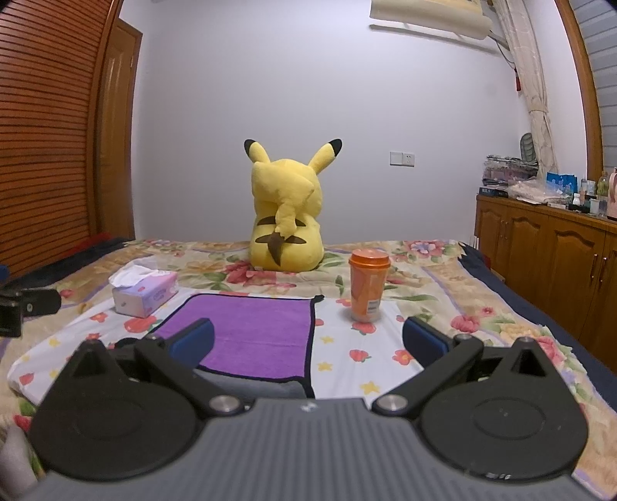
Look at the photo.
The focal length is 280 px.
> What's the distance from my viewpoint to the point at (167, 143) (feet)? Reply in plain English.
In this image, the depth of the point at (167, 143) is roughly 5.7 feet.
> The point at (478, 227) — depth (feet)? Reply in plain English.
From where the picture was taken, the point at (478, 227) is about 5.7 feet away.
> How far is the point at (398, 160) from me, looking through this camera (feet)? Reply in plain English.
The estimated depth of the point at (398, 160) from the camera is 5.7 feet.
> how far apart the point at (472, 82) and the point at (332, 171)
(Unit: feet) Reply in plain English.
The point at (472, 82) and the point at (332, 171) sit about 4.1 feet from each other.
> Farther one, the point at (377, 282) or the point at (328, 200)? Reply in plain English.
Between the point at (377, 282) and the point at (328, 200), the object deeper in the scene is the point at (328, 200).
